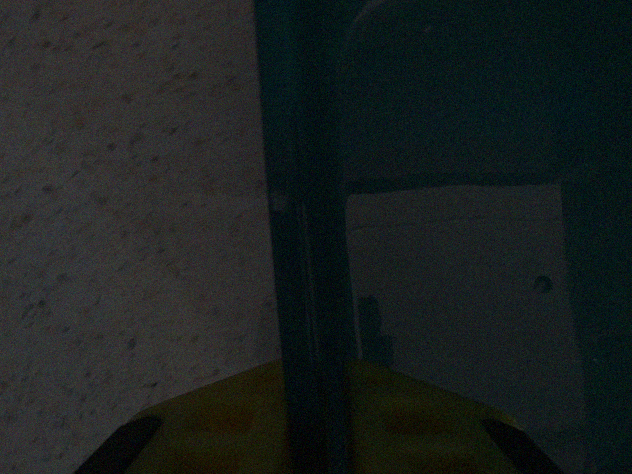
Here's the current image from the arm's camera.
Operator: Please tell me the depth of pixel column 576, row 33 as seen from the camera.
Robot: 5.1 inches.
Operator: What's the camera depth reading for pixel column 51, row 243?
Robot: 5.6 inches.
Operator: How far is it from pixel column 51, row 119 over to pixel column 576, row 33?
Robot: 7.5 inches.
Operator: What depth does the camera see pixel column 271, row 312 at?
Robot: 5.4 inches.
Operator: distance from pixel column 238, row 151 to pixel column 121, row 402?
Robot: 4.0 inches.
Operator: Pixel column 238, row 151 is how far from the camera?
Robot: 5.4 inches.
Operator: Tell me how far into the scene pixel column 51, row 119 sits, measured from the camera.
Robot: 5.6 inches.
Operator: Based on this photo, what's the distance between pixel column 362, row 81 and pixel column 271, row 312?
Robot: 3.4 inches.
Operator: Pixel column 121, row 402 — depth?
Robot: 5.5 inches.
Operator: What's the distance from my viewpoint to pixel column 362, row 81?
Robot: 5.2 inches.
